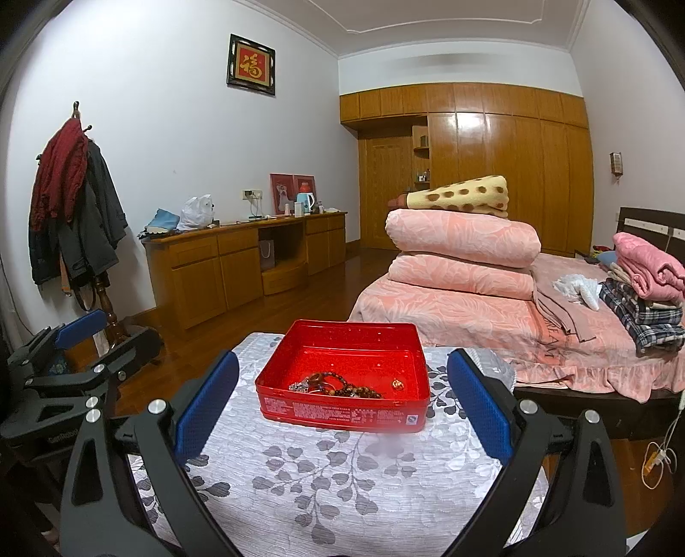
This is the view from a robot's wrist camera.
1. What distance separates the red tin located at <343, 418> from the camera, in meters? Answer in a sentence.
That's 0.33 metres.
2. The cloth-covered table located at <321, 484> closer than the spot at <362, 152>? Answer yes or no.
yes
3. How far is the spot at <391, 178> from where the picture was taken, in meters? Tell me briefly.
Roughly 3.83 metres.
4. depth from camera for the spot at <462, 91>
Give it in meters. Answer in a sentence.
I'd say 2.51 metres.
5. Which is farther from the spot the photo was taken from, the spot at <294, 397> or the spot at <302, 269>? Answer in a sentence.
It would be the spot at <302, 269>.
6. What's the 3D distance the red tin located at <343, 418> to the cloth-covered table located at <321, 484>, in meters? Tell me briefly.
Looks like 0.10 metres.
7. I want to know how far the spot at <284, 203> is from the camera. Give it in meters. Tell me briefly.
Around 2.77 metres.
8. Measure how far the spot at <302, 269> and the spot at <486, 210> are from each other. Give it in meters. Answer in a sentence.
It comes to 1.77 metres.
